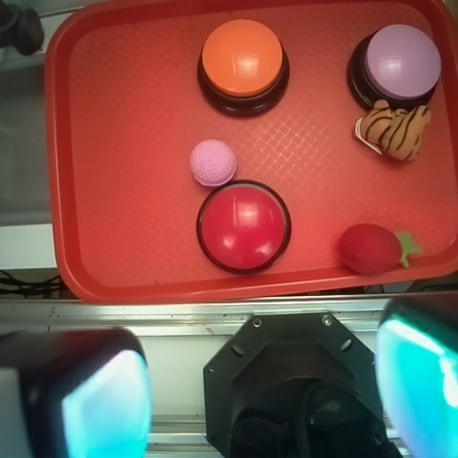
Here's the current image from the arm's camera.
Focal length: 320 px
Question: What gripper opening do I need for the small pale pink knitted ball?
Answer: I'd say 0.041 m.

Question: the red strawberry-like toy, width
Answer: My estimate is 0.043 m.

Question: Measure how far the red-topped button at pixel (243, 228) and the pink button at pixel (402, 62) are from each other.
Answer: roughly 0.211 m

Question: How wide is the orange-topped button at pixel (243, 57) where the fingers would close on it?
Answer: About 0.074 m across.

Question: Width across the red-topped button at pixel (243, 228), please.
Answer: It's about 0.085 m across.

